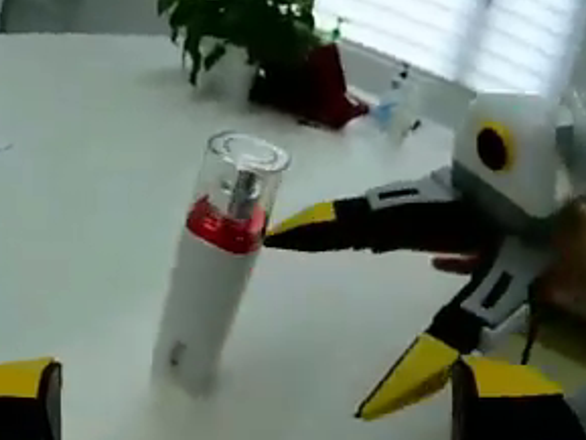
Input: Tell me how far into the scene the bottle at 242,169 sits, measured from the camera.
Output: Depth: 20.5cm.
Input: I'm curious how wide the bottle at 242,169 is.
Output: I'd estimate 4.0cm.
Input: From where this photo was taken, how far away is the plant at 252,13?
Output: I'd estimate 86.4cm.
